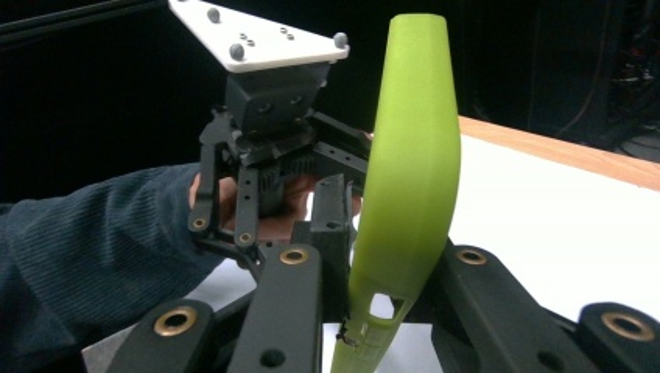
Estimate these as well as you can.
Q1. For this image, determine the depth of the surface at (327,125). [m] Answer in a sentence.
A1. The z-distance from the camera to the surface at (327,125) is 0.212 meters.

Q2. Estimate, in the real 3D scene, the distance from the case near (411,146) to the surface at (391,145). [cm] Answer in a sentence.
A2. The case near (411,146) and the surface at (391,145) are 0.3 centimeters apart.

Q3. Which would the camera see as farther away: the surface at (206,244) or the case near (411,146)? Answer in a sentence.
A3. Depth comparison of the surface at (206,244) and the case near (411,146): the farther is the surface at (206,244).

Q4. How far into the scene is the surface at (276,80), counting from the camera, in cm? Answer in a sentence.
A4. The distance from the camera to the surface at (276,80) is 18.0 centimeters.

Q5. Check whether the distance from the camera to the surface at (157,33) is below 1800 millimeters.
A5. yes

